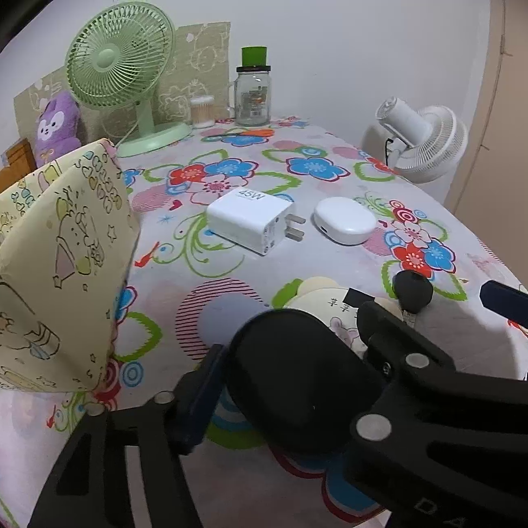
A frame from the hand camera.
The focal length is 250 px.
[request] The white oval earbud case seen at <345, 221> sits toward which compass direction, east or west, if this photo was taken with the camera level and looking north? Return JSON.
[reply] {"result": "east"}
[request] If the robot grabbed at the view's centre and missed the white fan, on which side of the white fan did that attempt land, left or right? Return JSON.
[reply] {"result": "left"}
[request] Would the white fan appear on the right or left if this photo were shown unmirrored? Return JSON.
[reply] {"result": "right"}
